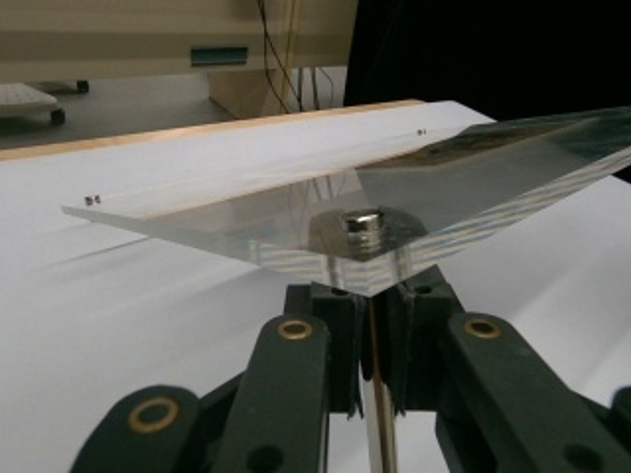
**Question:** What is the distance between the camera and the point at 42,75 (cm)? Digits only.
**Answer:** 118.4

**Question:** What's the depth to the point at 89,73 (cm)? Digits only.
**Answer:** 124.7

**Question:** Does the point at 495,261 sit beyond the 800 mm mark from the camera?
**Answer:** no

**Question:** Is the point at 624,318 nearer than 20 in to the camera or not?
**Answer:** yes

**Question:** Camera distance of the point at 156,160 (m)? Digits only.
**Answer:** 0.373

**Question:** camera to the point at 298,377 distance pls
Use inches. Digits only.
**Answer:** 2.4

